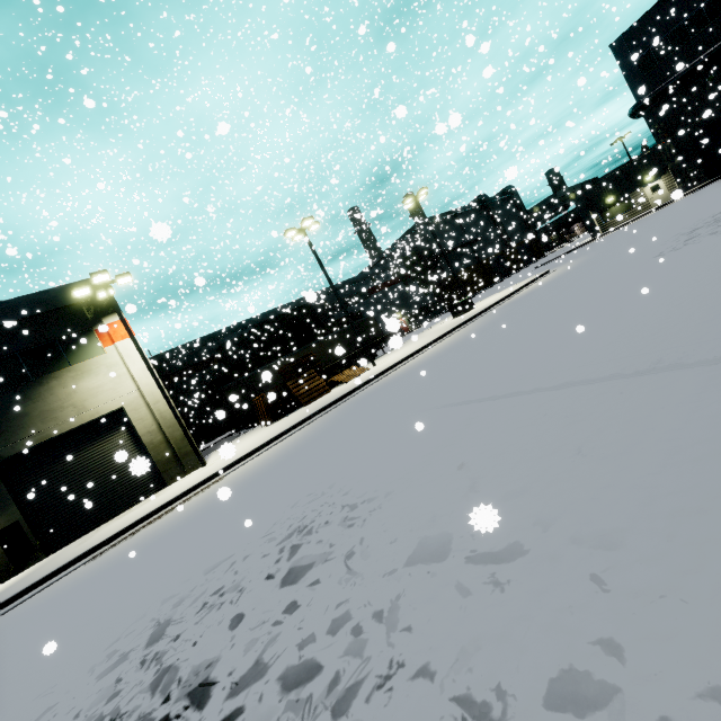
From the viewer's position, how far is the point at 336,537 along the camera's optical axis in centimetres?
427

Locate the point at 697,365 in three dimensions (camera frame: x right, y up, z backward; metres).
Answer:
(3.57, -0.05, -3.81)

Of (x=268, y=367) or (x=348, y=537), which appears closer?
(x=348, y=537)

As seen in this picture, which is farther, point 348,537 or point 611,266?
point 611,266

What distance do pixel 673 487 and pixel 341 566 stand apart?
2.85 meters

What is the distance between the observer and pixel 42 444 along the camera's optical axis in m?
16.2

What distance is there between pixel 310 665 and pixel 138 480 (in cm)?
1864

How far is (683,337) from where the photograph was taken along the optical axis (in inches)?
184

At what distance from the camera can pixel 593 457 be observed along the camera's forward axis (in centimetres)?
323

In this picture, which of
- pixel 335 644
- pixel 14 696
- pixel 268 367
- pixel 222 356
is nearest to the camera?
pixel 335 644

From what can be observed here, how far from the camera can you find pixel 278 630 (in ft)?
10.4

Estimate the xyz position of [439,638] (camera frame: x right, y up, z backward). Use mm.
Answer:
(503, -1759, -2283)

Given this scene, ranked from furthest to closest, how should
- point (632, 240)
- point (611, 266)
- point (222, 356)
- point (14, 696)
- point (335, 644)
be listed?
point (222, 356)
point (632, 240)
point (611, 266)
point (14, 696)
point (335, 644)

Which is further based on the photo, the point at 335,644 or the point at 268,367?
the point at 268,367

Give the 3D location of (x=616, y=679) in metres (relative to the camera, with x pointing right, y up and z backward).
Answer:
(1.15, -1.44, -1.62)

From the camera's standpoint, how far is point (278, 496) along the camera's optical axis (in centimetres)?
716

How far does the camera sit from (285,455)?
35.7ft

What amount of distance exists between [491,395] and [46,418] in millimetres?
19268

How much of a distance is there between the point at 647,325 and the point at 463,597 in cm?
556

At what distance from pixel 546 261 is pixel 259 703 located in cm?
4796

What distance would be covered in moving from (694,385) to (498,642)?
10.4ft

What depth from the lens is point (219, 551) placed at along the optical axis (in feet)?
19.2

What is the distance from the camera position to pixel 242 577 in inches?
177
